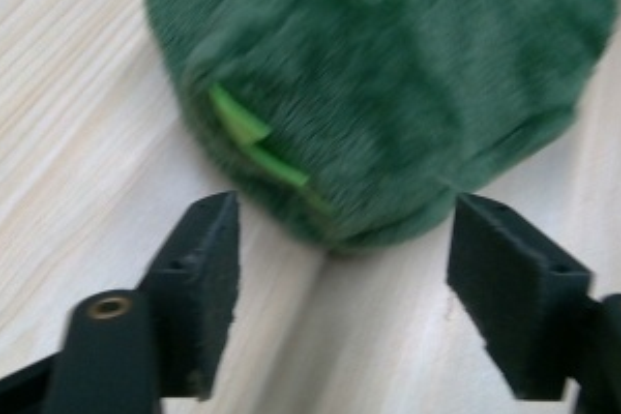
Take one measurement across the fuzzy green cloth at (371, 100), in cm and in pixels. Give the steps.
True size ≈ 13.5 cm
Endpoints: (181, 100), (576, 100)
Size in the image = 576 - 181 = 395 px
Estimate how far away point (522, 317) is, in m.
0.076
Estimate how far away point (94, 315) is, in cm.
6.4
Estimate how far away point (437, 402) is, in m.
0.143
